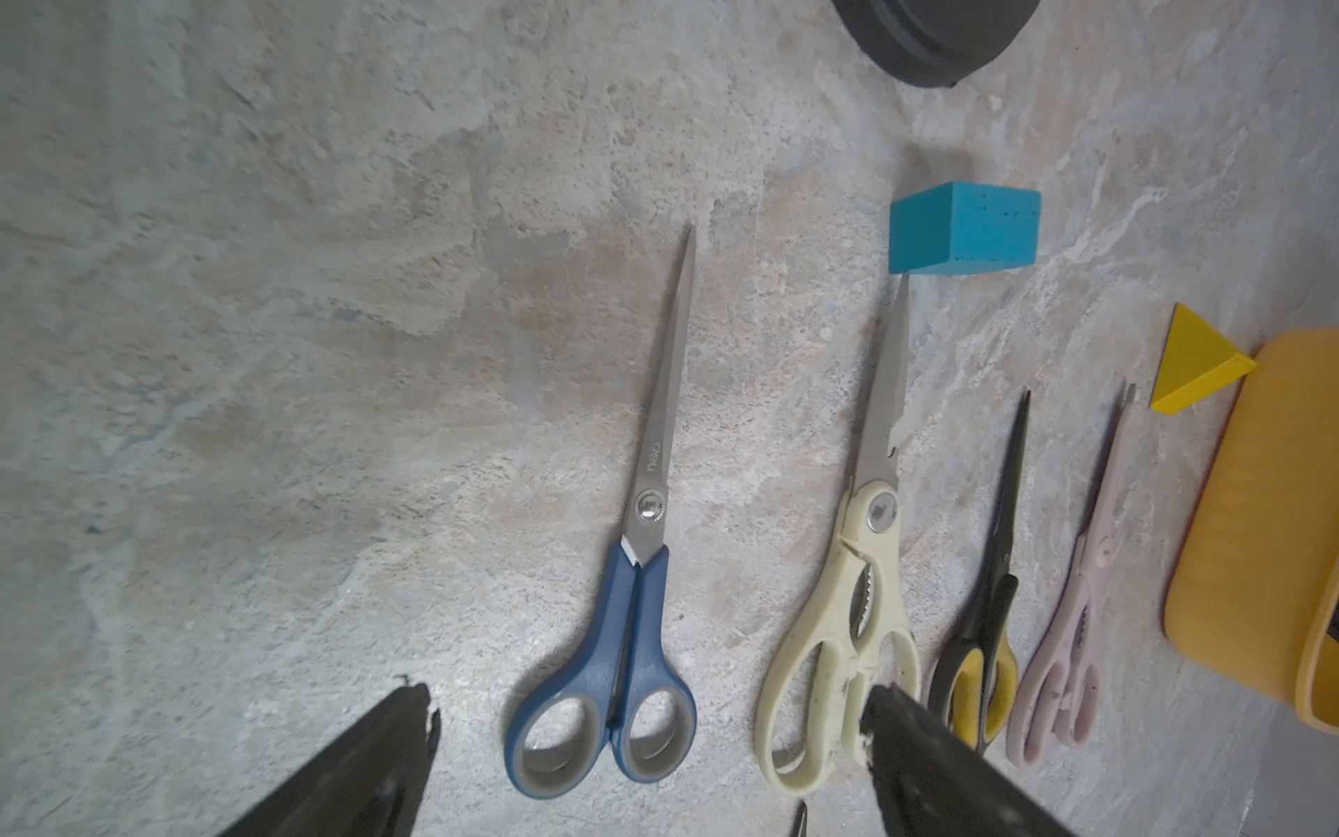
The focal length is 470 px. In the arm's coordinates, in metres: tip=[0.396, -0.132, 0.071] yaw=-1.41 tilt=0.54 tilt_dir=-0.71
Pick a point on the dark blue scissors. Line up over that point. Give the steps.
Dark blue scissors: at (616, 669)
Going straight down, the gripper lands at: (574, 585)
Gap right in the image: about 0.011 m
Gap up in the image: about -0.025 m
Image right, in the arm's axes = (cos(yaw), sin(yaw)) = (cos(-1.41), sin(-1.41)) = (0.160, -0.987)
Image up, in the arm's axes = (-sin(yaw), cos(yaw)) = (0.987, 0.160)
Move = gap right * image right + gap up * image up = 0.011 * (0.160, -0.987) + (-0.025) * (0.987, 0.160) = (-0.023, -0.015) m
Target = tip + move = (0.396, -0.132) + (-0.023, -0.015) = (0.373, -0.147) m
Length of the move = sqrt((-0.023)^2 + (-0.015)^2) = 0.027 m
Lined up before the move (within 0.02 m)? 0.027 >= 0.02, so no
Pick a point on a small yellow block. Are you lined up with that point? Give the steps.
Small yellow block: at (1201, 358)
Going straight down, the gripper lands at: (574, 585)
Gap right in the image: about 0.355 m
Gap up in the image: about 0.069 m
Image right, in the arm's axes = (cos(yaw), sin(yaw)) = (cos(-1.41), sin(-1.41)) = (0.160, -0.987)
Image up, in the arm's axes = (-sin(yaw), cos(yaw)) = (0.987, 0.160)
Move = gap right * image right + gap up * image up = 0.355 * (0.160, -0.987) + 0.069 * (0.987, 0.160) = (0.125, -0.339) m
Target = tip + move = (0.396, -0.132) + (0.125, -0.339) = (0.521, -0.471) m
Length of the move = sqrt(0.125^2 + (-0.339)^2) = 0.361 m
Lined up (within 0.02 m)? 0.361 >= 0.02, so no
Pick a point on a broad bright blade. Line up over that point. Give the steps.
Broad bright blade: at (876, 457)
Going straight down, the gripper lands at: (574, 585)
Gap right in the image: about 0.119 m
Gap up in the image: about 0.031 m
Image right, in the arm's axes = (cos(yaw), sin(yaw)) = (cos(-1.41), sin(-1.41)) = (0.160, -0.987)
Image up, in the arm's axes = (-sin(yaw), cos(yaw)) = (0.987, 0.160)
Move = gap right * image right + gap up * image up = 0.119 * (0.160, -0.987) + 0.031 * (0.987, 0.160) = (0.050, -0.112) m
Target = tip + move = (0.396, -0.132) + (0.050, -0.112) = (0.446, -0.244) m
Length of the move = sqrt(0.050^2 + (-0.112)^2) = 0.123 m
Lined up before the move (within 0.02 m)? 0.123 >= 0.02, so no
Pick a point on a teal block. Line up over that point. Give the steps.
Teal block: at (964, 228)
Going straight down, the gripper lands at: (574, 585)
Gap right in the image: about 0.130 m
Gap up in the image: about 0.108 m
Image right, in the arm's axes = (cos(yaw), sin(yaw)) = (cos(-1.41), sin(-1.41)) = (0.160, -0.987)
Image up, in the arm's axes = (-sin(yaw), cos(yaw)) = (0.987, 0.160)
Move = gap right * image right + gap up * image up = 0.130 * (0.160, -0.987) + 0.108 * (0.987, 0.160) = (0.127, -0.111) m
Target = tip + move = (0.396, -0.132) + (0.127, -0.111) = (0.523, -0.243) m
Length of the move = sqrt(0.127^2 + (-0.111)^2) = 0.169 m
Lined up before the move (within 0.02 m)? 0.169 >= 0.02, so no
